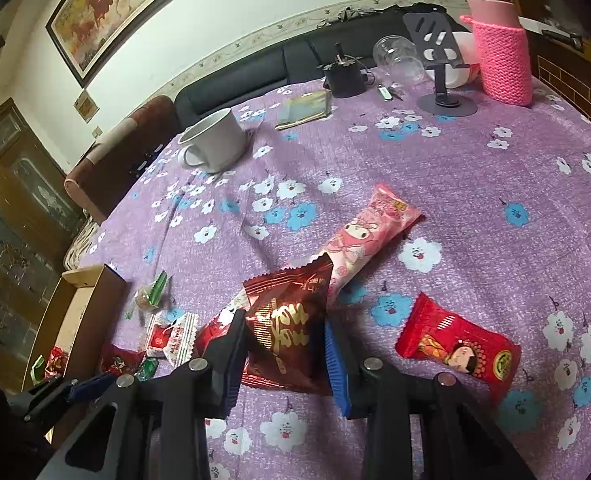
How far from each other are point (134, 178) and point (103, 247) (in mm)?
1170

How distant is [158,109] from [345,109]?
1.675m

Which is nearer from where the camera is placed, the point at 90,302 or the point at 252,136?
the point at 90,302

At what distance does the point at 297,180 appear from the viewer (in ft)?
0.711

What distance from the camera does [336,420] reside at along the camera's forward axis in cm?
9.6

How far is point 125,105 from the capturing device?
1.541m

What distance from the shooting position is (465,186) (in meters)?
0.152

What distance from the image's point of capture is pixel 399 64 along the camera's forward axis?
28.6cm

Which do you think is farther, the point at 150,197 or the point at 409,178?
the point at 150,197

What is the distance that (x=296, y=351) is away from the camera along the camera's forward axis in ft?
0.329

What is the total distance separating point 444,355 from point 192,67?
6.308ft

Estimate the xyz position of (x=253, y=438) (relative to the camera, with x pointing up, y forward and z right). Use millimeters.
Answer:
(-106, 100, -21)

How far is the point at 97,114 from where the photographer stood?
5.200 feet

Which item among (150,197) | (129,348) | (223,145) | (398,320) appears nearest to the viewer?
(398,320)

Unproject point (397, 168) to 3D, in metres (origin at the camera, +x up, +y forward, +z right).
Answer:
(0.060, 0.190, 0.085)

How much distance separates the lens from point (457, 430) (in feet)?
0.136

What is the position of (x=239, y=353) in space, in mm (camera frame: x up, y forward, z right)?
(-45, 90, -22)

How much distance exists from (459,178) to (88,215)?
10.364 feet

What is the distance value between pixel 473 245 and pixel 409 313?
0.060 metres

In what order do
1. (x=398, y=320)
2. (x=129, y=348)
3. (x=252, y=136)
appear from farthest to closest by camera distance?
(x=252, y=136) → (x=129, y=348) → (x=398, y=320)

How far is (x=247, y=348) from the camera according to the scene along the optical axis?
0.104m

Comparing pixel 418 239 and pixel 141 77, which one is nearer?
pixel 418 239

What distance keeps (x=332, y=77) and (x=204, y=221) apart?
0.292 m
